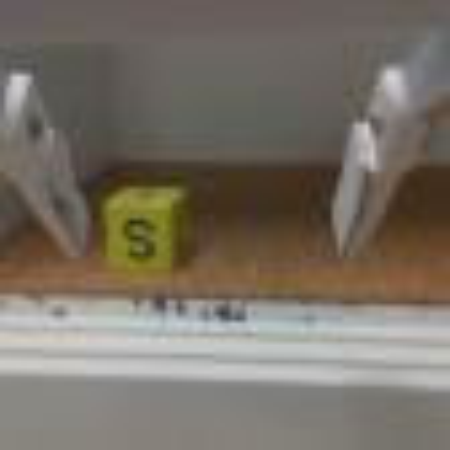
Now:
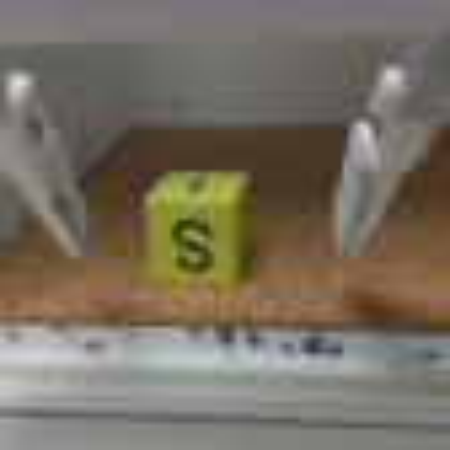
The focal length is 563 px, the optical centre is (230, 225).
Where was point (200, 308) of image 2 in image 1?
[142, 285]
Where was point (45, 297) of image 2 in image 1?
[26, 277]
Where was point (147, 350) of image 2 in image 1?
[100, 316]
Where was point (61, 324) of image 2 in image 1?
[35, 293]
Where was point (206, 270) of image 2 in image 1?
[149, 259]
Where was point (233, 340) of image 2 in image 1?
[164, 307]
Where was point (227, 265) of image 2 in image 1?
[165, 254]
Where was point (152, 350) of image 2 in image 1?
[104, 316]
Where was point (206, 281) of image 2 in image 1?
[150, 267]
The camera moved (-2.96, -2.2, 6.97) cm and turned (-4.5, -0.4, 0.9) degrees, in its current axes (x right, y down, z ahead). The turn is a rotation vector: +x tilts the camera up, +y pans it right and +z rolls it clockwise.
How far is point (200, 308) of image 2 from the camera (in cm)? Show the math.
Match in image 1: (142, 285)
Lens distortion: small
With the camera's turn undone = (142, 285) rotated by (4.5, 0.4, -0.9) degrees = (147, 242)
Parallax in y = 242 - 308 = -66 px
Pixels from centre = 242 - 225 = 17 px
Depth = (focal length * move down - pixels from centre * move ahead) / parallax = (563 * (-2.2) - 17 * 6.97) / (-66) = (-1238.6 - 118.49) / (-66) = -1357.09 / (-66) = 20.6 cm
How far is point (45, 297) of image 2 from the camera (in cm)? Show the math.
Match in image 1: (26, 277)
Lens distortion: small
With the camera's turn undone = (26, 277) rotated by (4.5, 0.4, -0.9) degrees = (32, 236)
Parallax in y = 236 - 297 = -61 px
Pixels from centre = 236 - 225 = 11 px
Depth = (focal length * move down - pixels from centre * move ahead) / parallax = (563 * (-2.2) - 11 * 6.97) / (-61) = (-1238.6 - 76.67) / (-61) = -1315.27 / (-61) = 21.6 cm
